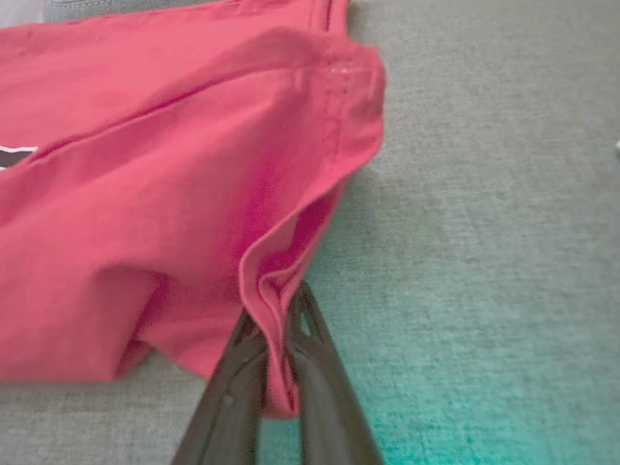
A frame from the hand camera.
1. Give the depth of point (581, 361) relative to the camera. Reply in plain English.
0.092 m or so.
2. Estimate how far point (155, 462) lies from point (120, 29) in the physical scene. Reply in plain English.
About 0.226 m, straight-line.
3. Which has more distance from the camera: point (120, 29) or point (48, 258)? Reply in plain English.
Point (120, 29), it's more distant.
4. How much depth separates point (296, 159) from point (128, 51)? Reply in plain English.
Close to 0.089 m.
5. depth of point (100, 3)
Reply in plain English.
About 0.336 m.
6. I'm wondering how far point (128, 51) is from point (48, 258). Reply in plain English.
I'd say 0.145 m.
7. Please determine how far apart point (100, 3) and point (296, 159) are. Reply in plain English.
It's about 0.368 m.
